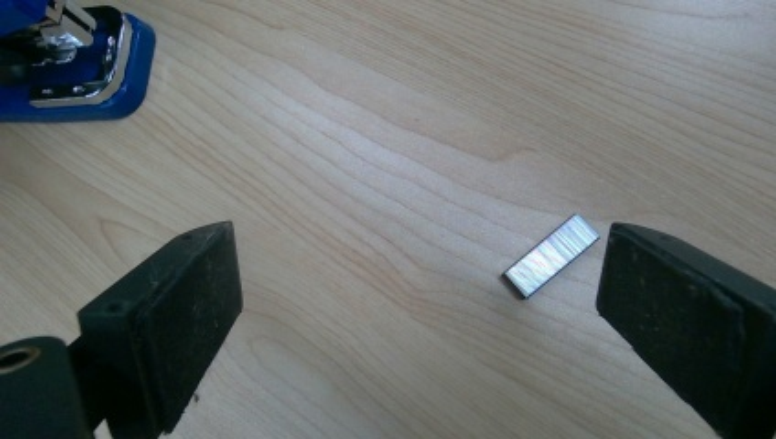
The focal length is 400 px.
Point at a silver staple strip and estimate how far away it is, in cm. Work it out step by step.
Location: (571, 238)
Opposite edges: (514, 286), (587, 225)
Apparent size = sqrt((587 - 514)^2 + (286 - 225)^2) = 95 px
Actual size: about 3.6 cm
Depth = focal length * actual size / apparent size = 400 * 3.6 / 95 = 15.2 cm
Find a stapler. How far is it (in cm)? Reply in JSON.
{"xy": [75, 50], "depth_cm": 19.1}
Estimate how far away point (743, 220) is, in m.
0.147
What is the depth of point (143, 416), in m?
0.062
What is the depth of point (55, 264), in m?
0.187
